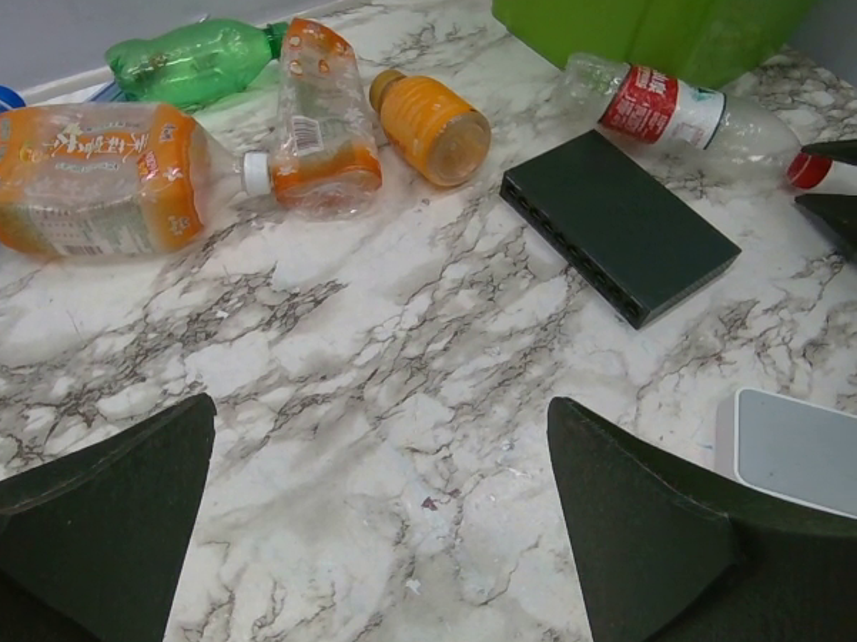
**From the camera's view, does the label sit left or right of the gripper?
A) right B) left**
A) right

**Is the bottle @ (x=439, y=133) located left or right of the gripper in the camera view?
A) left B) right**
B) right

**After a forward step of 20 cm, would the gripper's fingertips sit beyond the bottle?
A) Yes B) No**
B) No

